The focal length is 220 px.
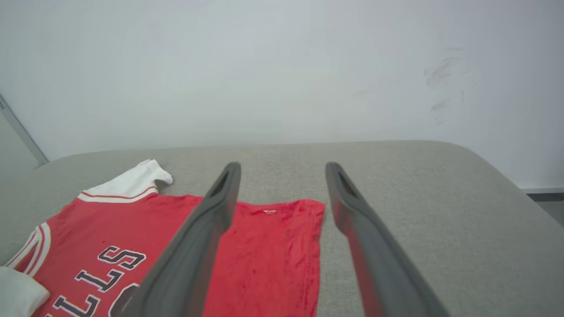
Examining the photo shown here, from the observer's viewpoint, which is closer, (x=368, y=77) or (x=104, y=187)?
(x=104, y=187)

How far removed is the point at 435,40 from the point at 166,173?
67.7 centimetres

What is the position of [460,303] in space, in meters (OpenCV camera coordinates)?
(0.177, 0.146, 0.199)

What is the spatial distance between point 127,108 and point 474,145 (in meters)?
1.09

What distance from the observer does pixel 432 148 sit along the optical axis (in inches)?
17.63

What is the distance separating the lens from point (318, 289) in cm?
22.2

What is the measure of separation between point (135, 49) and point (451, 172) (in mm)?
816

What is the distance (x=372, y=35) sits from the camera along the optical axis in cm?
51.7

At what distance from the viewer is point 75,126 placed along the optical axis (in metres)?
0.77

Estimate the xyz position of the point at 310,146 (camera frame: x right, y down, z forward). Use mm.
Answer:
(68, -20, 489)

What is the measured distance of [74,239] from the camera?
303mm

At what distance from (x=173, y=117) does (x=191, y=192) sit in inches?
16.37

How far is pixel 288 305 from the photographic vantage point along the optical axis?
0.691 ft

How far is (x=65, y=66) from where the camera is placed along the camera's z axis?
65.0cm

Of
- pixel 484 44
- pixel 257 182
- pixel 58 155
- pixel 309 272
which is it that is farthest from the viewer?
pixel 58 155

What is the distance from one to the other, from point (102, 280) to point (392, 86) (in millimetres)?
692

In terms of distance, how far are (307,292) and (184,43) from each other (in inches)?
25.09

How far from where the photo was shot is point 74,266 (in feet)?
0.88

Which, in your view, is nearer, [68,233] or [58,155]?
[68,233]

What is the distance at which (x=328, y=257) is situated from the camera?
0.25 m

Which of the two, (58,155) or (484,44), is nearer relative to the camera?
(484,44)

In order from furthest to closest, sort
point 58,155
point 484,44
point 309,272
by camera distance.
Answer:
point 58,155 > point 484,44 > point 309,272

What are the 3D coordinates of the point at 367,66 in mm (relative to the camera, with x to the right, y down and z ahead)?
(224, -228, 552)
